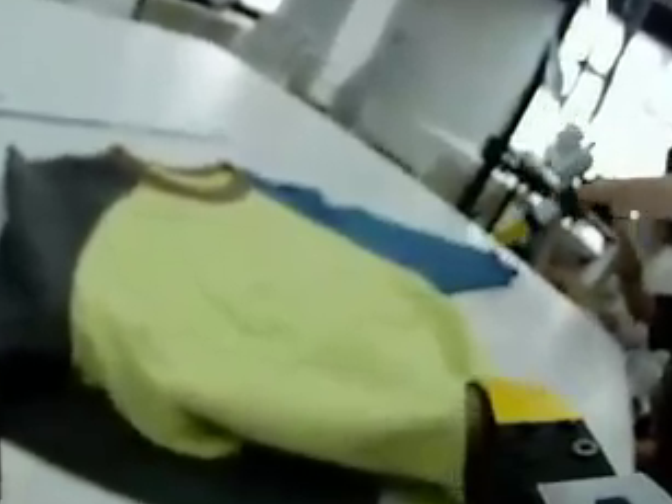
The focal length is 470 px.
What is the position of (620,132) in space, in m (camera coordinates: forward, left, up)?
(3.730, -2.782, 0.979)

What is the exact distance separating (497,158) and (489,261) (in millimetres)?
430

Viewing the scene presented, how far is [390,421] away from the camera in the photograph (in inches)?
7.17

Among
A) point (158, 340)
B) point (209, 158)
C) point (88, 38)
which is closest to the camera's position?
point (158, 340)

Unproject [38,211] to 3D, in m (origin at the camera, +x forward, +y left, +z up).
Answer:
(0.217, 0.162, 0.019)

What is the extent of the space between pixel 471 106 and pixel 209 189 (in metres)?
4.487

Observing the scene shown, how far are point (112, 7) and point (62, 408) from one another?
8.001 ft

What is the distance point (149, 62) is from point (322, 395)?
2.022ft

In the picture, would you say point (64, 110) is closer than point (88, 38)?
Yes

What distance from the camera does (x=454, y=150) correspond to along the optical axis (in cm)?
228.4

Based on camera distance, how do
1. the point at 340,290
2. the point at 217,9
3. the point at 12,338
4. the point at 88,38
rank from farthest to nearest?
the point at 217,9
the point at 88,38
the point at 340,290
the point at 12,338

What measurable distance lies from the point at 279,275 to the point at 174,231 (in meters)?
0.075

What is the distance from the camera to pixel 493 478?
0.082 m

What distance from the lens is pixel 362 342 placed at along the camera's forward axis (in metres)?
0.277

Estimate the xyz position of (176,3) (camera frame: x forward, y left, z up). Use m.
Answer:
(2.195, 0.841, 1.374)

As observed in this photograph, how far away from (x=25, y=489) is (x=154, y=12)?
264.0cm

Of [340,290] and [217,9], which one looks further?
[217,9]

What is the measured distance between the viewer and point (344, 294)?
334mm

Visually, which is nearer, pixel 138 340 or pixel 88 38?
pixel 138 340

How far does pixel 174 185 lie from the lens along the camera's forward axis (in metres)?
0.330

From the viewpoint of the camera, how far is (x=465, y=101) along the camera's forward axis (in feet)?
14.389

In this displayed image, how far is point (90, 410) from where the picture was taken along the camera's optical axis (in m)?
0.153

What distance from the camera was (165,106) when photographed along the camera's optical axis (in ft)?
1.617
